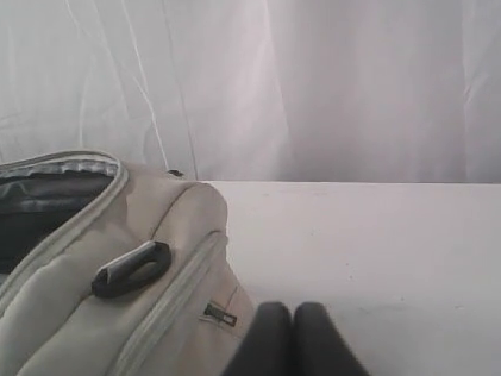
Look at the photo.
**Question:** Camera distance of the cream duffel bag at pixel (76, 309)?
(A) 29.9cm (B) 52.8cm (C) 93.4cm (D) 165.2cm
**Answer:** (A)

**Question:** What's the camera's distance to the black buckle at pixel (143, 265)?
(A) 46.8cm (B) 32.5cm (C) 67.4cm
**Answer:** (B)

**Question:** I'd like the real length of the black buckle at pixel (143, 265), please.
(A) 7.7cm (B) 4.8cm
**Answer:** (B)

